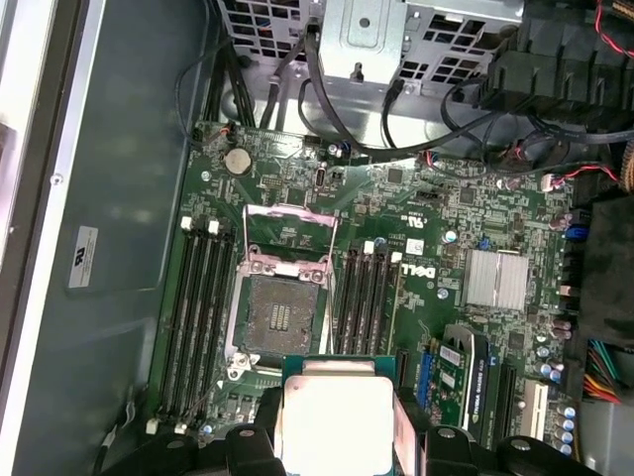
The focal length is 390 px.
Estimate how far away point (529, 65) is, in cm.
23.9
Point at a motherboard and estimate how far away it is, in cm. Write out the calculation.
Pixel: (311, 248)
Edge pixels: (168, 276), (565, 327)
Size in pixels = sqrt((565 - 168)^2 + (327 - 276)^2) = 400 px
Physical size: about 30.4 cm
Distance = focal length * physical size / size in pixels = 390 * 30.4 / 400 = 29.6 cm
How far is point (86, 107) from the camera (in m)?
0.16
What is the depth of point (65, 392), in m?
0.20
